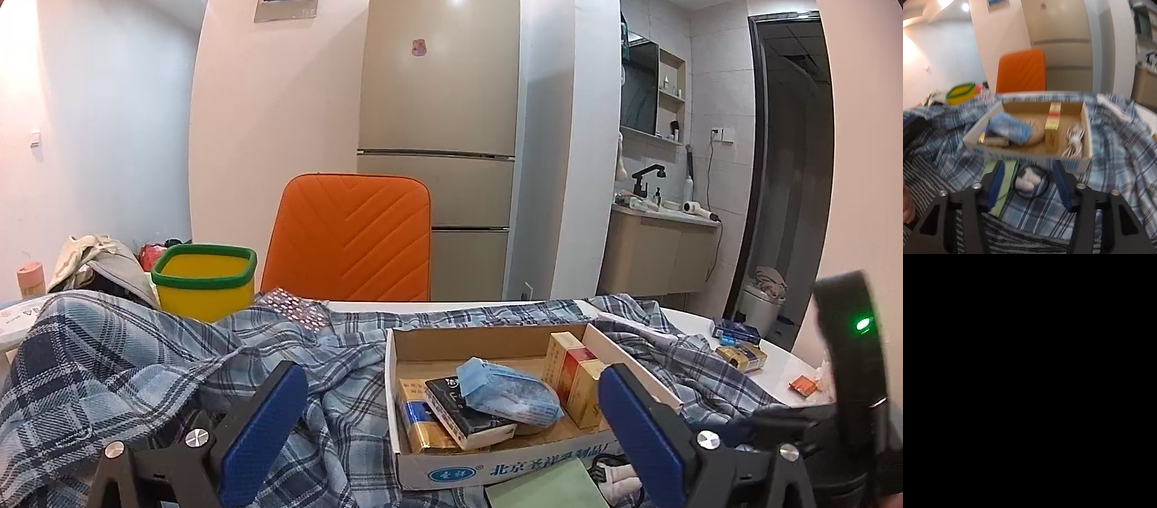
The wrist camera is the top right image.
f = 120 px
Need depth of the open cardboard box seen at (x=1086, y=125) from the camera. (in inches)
roughly 8.4 inches

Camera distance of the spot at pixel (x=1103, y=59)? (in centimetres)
roughly 106.9 centimetres

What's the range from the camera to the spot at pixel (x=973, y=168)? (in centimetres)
roughly 21.7 centimetres

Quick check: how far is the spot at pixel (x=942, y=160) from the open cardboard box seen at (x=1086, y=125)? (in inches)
roughly 13.1 inches

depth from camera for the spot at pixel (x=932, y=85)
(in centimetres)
roughly 184.1 centimetres

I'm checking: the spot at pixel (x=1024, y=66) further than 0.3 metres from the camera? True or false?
true

